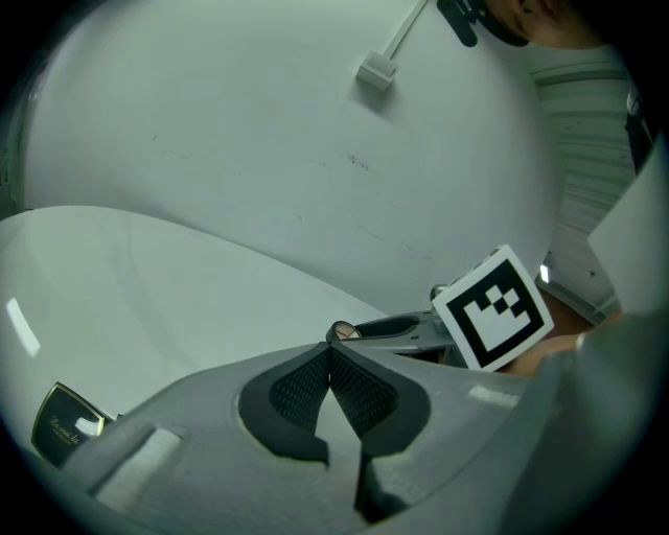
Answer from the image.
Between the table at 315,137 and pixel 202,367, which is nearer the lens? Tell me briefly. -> Pixel 202,367 is closer to the camera.
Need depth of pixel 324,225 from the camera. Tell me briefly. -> Roughly 417 mm from the viewpoint.
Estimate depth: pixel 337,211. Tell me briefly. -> I'd estimate 407 mm.
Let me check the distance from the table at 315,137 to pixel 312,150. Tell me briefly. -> I get 36 mm.
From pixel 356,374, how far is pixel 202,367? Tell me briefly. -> About 166 mm apart.
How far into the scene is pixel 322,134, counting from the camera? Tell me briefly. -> I'd estimate 323 mm.
